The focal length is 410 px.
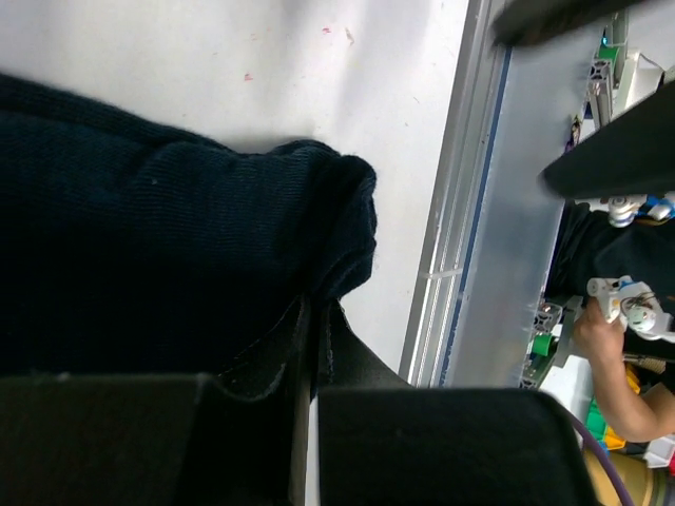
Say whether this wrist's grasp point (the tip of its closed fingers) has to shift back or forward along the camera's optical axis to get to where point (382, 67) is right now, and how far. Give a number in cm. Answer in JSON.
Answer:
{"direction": "forward", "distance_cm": 3.5}

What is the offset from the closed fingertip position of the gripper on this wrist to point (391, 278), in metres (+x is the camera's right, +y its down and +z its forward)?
(0.038, -0.005, 0.086)

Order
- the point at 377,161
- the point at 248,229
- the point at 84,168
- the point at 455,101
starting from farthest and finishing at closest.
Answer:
the point at 455,101 → the point at 377,161 → the point at 248,229 → the point at 84,168

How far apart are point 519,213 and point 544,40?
1.302 ft

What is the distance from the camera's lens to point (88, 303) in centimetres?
9.6

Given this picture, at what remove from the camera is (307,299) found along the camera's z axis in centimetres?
13.7

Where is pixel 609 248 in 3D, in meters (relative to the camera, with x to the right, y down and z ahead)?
(0.597, -0.016, 0.893)

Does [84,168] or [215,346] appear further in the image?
[215,346]

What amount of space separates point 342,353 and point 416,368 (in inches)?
8.51

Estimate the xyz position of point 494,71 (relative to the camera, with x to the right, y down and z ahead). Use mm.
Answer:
(113, -132, 293)

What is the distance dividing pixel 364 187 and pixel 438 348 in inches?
8.15

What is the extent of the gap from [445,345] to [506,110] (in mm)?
196

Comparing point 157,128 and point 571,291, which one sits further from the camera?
point 571,291

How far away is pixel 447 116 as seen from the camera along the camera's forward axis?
0.251 meters

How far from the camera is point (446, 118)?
25.0cm

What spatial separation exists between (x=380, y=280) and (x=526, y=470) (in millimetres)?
195

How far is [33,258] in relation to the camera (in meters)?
0.084

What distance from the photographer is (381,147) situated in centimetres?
19.7

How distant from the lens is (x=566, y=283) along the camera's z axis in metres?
0.957

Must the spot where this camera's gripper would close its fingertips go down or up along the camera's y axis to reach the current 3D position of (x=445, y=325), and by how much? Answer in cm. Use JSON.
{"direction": "down", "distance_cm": 3.6}

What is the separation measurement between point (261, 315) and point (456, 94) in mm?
193

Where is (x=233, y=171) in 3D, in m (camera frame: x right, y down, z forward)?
(-0.029, -0.024, 0.119)

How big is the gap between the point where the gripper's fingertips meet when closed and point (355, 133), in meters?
0.077

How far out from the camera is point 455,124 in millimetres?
262

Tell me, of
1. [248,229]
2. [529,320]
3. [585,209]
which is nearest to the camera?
[248,229]

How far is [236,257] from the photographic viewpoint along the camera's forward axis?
127 millimetres

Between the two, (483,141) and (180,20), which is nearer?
(180,20)
